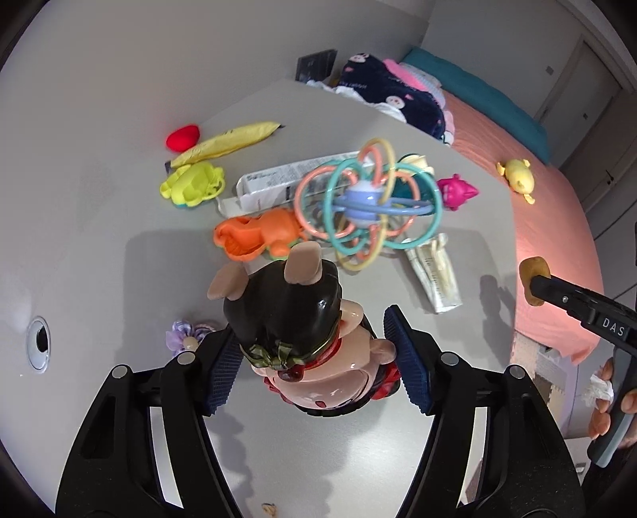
* **the spot at pixel (445, 389) distance to camera:** 6.4 centimetres
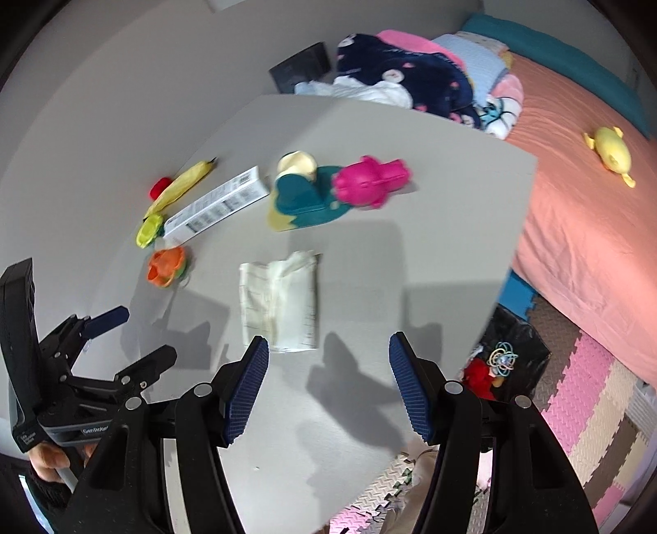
* **the spot at pixel (483, 137) distance to camera:** 21.9 centimetres
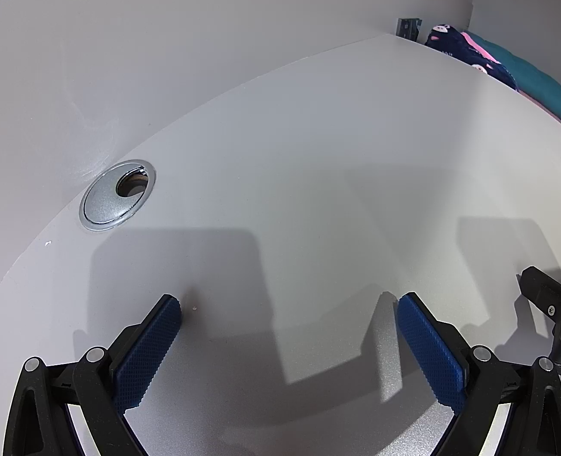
* **the spot at pixel (330, 440) distance to camera:** 8.1 centimetres
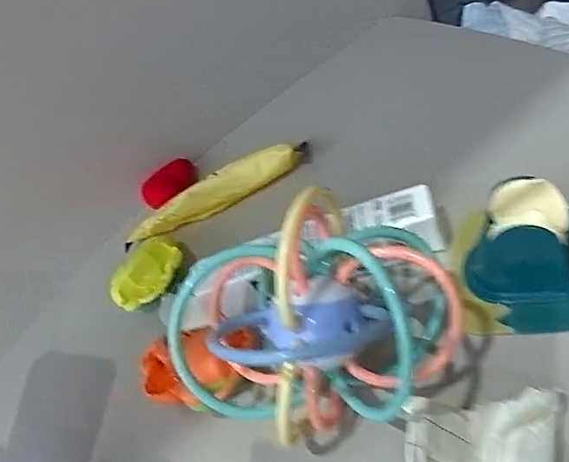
* **the spot at pixel (549, 221) distance to camera:** 20.6 centimetres
